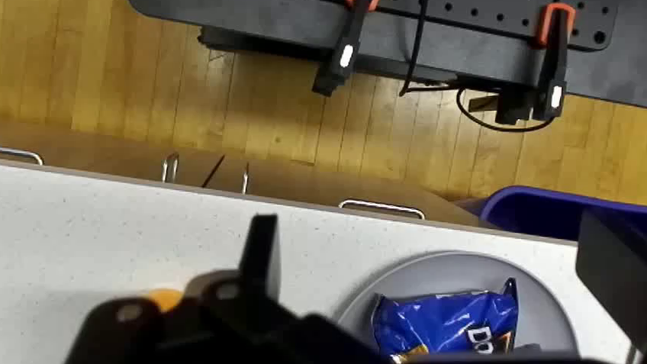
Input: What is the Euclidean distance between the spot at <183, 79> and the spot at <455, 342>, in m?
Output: 1.021 m.
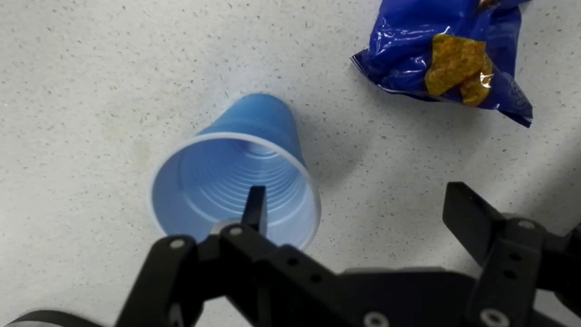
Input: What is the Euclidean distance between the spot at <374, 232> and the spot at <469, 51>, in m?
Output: 0.203 m.
